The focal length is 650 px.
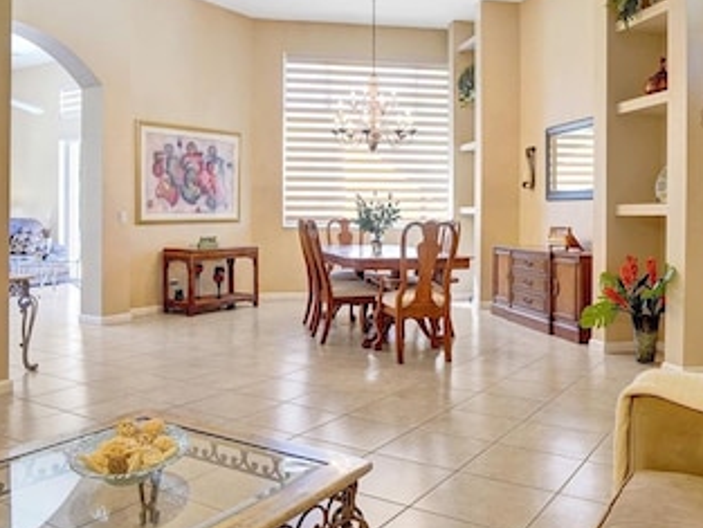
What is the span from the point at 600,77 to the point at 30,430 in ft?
15.2

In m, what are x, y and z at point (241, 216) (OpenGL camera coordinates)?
(-1.33, 0.59, -7.83)

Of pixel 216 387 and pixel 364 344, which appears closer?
pixel 216 387

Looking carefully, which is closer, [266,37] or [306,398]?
[306,398]

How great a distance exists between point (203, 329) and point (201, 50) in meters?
3.26

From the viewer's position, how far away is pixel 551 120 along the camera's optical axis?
21.4 feet

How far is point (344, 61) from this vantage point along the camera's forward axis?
8061 mm

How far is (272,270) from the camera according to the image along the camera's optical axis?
26.4 feet

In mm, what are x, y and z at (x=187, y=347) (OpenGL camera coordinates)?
(-1333, -655, -5340)

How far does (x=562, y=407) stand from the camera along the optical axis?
3787 millimetres

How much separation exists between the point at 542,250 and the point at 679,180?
1807 millimetres

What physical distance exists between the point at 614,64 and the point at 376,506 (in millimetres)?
3999

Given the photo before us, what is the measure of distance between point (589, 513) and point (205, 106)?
20.0ft

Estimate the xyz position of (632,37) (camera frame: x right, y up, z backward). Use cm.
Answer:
(220, 179, -500)

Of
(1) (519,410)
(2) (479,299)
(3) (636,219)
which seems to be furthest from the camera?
(2) (479,299)

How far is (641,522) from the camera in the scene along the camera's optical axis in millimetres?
1486

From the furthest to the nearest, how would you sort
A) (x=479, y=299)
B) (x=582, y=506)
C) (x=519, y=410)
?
(x=479, y=299)
(x=519, y=410)
(x=582, y=506)

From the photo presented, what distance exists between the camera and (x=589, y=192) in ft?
19.3

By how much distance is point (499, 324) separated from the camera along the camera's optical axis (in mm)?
6408

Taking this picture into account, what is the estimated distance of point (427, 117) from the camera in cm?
835

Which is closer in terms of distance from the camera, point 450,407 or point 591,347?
point 450,407

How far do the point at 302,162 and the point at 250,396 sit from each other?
15.2 ft

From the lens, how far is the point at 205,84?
7.31 m
